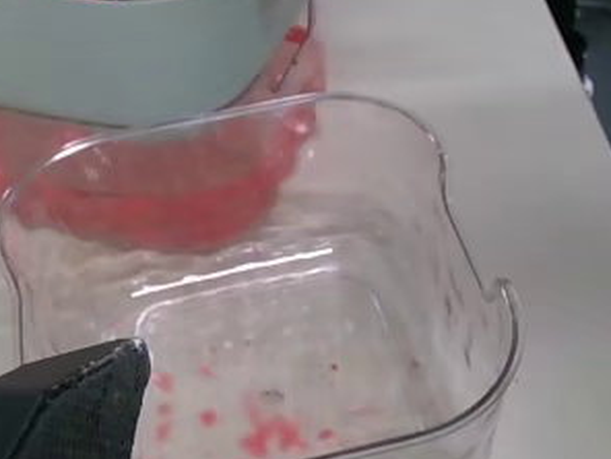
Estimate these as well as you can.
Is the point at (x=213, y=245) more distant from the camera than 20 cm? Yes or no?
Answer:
Yes.
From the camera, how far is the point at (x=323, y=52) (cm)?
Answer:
45.8 cm.
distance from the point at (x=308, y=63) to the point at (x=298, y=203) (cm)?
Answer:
6.2 cm.
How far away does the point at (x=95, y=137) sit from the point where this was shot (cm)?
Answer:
31.5 cm.
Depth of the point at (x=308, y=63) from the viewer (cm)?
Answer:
36.6 cm.
